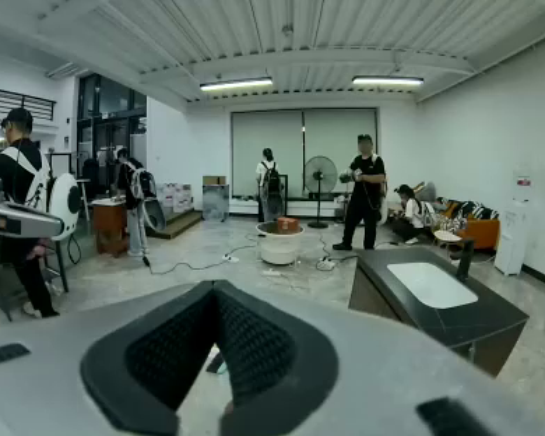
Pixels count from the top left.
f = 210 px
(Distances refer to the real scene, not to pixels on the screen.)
Q: Please give distance of the spot at pixel (x=126, y=37) from the spot at pixel (x=291, y=256).
A: 11.4 ft
Q: What's the distance to the spot at pixel (x=236, y=203) from the camera position?
A: 16.8 ft
Q: Which of the spot at pixel (x=291, y=256) and the spot at pixel (x=231, y=23) is the camera farther from?
A: the spot at pixel (x=291, y=256)
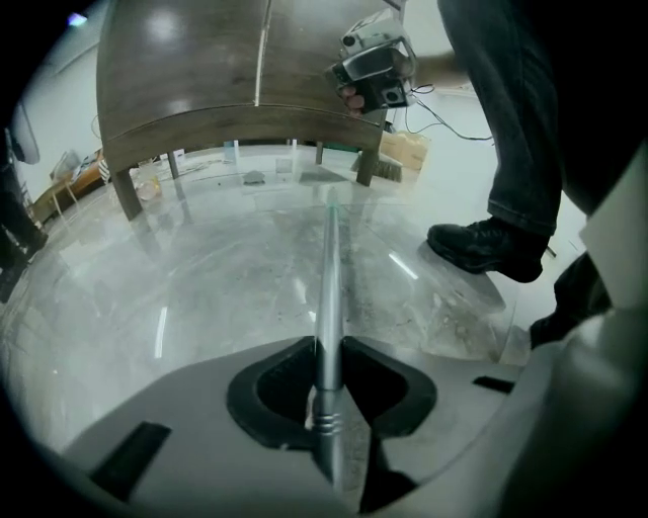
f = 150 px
Q: Please give distance of the spot at pixel (x=420, y=244) from the spot at pixel (x=232, y=333).
A: 1.1 ft
Q: What's the distance to the spot at pixel (x=207, y=349) from the camera position?
A: 0.3 ft
Q: Which of the spot at pixel (x=394, y=297) and the spot at pixel (x=420, y=244) is the camera farther from?
A: the spot at pixel (x=420, y=244)
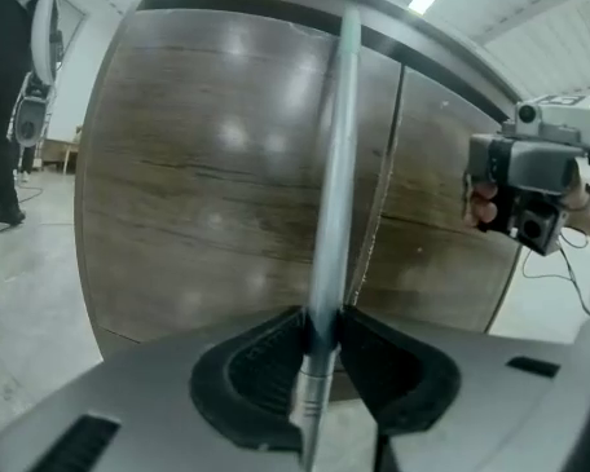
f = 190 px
Q: Please give distance of the spot at pixel (x=164, y=149) from the spot at pixel (x=264, y=30).
A: 0.6 ft
Q: What's the distance to the spot at pixel (x=259, y=119) from the camera position?
A: 0.6 ft
